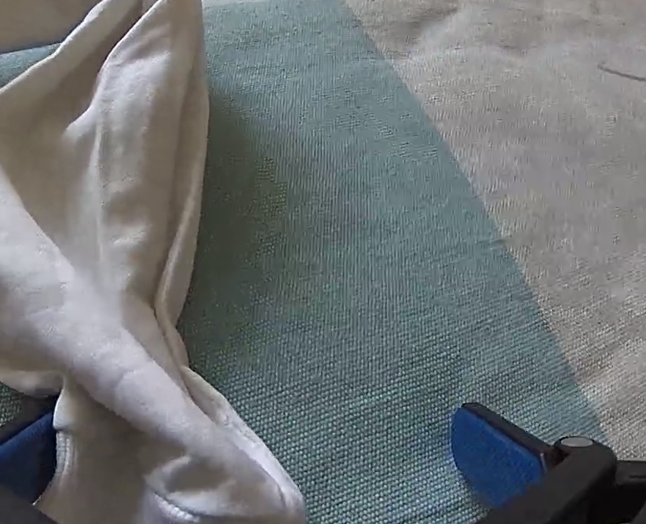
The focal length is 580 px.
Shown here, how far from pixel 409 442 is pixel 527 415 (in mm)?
37

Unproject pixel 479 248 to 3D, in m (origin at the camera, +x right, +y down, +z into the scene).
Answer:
(0.051, -0.004, 0.185)

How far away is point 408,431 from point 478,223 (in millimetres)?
76

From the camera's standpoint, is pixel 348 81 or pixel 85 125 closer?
pixel 85 125

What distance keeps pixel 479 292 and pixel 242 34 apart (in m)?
0.140

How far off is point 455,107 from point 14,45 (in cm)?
17.2

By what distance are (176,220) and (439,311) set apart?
0.082 metres

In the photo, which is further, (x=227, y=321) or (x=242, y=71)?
(x=242, y=71)

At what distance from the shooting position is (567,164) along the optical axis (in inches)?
8.44

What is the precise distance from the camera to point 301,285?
169 millimetres

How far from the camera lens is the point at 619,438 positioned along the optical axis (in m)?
0.156

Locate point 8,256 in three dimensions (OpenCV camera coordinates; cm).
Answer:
(-7.0, -0.2, 11.7)

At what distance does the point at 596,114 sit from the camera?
236mm

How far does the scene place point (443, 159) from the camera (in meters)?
0.204

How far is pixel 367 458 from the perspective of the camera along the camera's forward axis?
5.69 inches

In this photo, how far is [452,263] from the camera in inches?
7.10

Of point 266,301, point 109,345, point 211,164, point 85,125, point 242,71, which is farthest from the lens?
point 242,71

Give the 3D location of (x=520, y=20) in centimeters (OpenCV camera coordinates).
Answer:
(10.3, -12.3, 27.1)

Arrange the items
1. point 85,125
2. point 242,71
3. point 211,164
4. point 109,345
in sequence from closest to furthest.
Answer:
point 109,345, point 85,125, point 211,164, point 242,71

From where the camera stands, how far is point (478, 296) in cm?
17.5

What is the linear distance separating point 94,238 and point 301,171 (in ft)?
0.277

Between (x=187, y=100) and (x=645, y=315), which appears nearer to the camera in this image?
(x=187, y=100)

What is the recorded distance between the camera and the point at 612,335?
17.5cm
